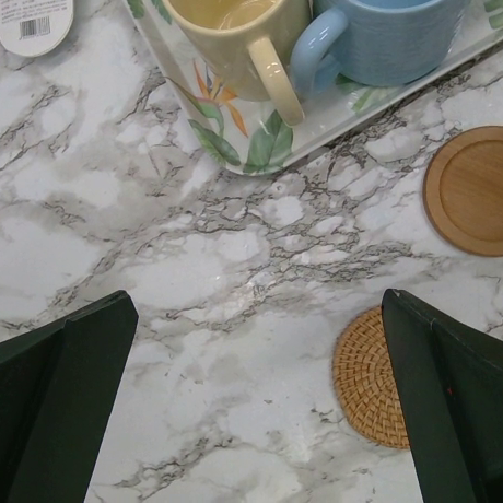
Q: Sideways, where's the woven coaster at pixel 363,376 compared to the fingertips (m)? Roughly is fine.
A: 0.07 right
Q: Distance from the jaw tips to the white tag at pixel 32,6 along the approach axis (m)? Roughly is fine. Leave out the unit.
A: 0.29
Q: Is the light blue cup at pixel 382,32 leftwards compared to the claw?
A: no
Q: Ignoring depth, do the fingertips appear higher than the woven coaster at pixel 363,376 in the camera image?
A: yes
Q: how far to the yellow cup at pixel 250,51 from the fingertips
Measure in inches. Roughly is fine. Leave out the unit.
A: 6
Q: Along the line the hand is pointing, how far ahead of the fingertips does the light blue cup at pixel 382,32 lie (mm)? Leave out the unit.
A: 165
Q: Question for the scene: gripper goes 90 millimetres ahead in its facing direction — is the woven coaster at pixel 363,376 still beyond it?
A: no
